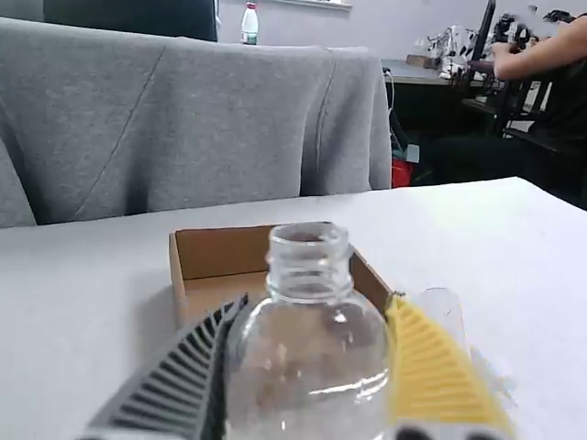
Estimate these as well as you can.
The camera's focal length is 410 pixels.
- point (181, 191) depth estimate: 52cm
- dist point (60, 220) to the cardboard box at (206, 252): 22cm
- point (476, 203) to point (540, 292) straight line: 22cm
